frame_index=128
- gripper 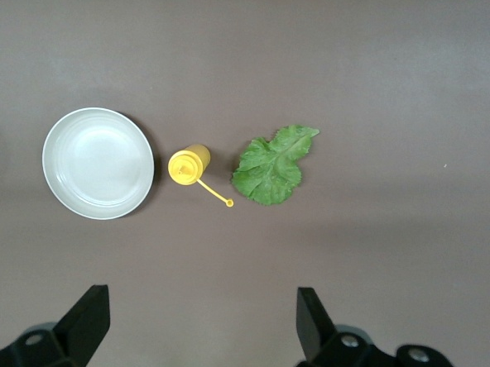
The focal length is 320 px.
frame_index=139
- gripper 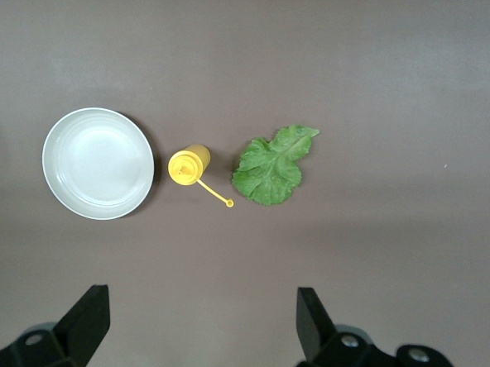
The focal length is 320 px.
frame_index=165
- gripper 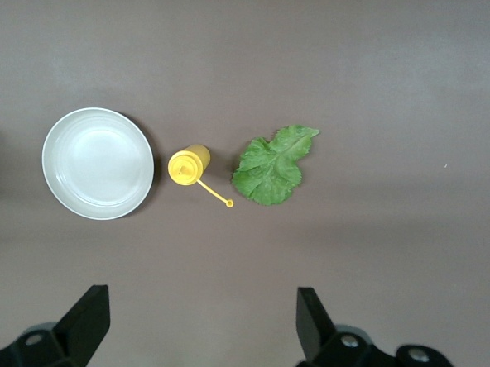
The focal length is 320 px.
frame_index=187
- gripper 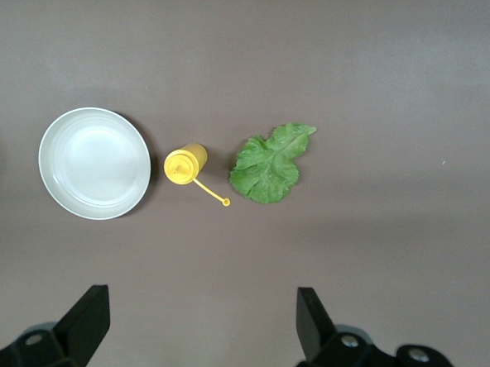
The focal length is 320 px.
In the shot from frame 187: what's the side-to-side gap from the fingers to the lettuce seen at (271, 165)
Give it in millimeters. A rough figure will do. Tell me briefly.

Roughly 92 mm to the right.

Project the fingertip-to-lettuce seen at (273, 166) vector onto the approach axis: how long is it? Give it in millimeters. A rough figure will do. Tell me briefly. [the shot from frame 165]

Roughly 409 mm ahead of the tips.

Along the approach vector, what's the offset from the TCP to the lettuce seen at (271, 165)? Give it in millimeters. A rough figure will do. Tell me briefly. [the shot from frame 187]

Roughly 407 mm ahead of the tips.

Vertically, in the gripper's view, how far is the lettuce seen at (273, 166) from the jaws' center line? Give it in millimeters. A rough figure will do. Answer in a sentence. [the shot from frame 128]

Moving 35 mm up aligns it.

